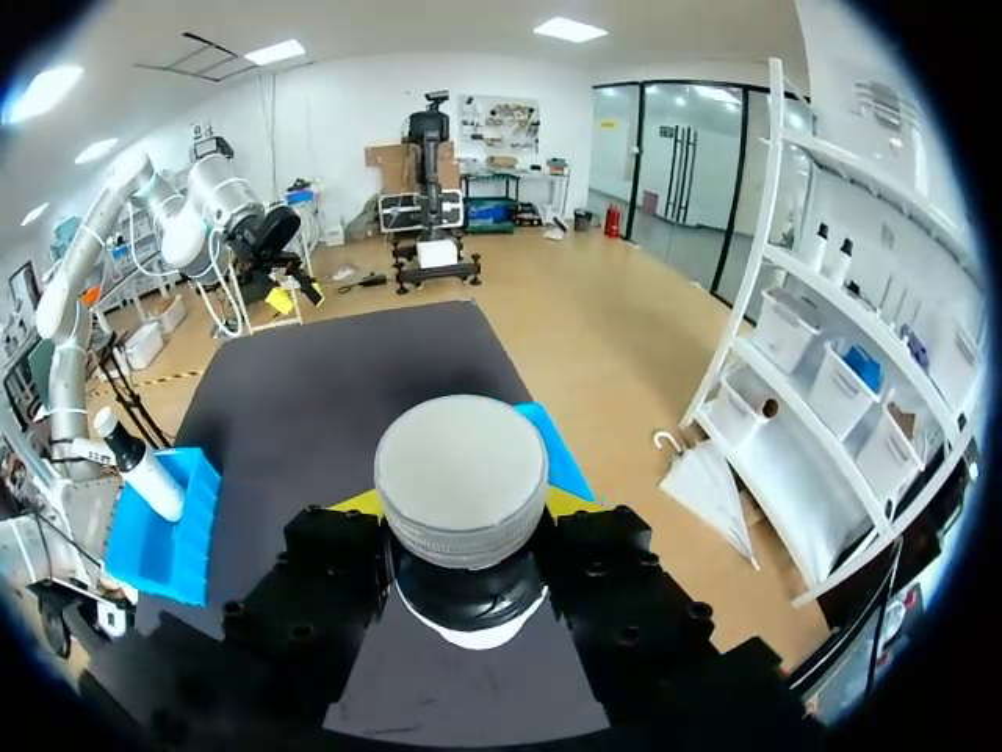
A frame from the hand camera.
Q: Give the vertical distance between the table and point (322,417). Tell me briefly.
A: Its height is 0.0 centimetres.
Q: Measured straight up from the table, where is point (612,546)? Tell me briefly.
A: Its height is 30.8 centimetres.
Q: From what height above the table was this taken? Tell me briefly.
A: It's 38.6 centimetres up.
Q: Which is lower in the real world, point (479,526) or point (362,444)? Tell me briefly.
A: It's point (362,444).
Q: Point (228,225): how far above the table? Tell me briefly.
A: Its height is 32.0 centimetres.
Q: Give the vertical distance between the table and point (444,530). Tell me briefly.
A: Its height is 31.6 centimetres.
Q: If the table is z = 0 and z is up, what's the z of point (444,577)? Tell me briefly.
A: It's 28.6 centimetres up.
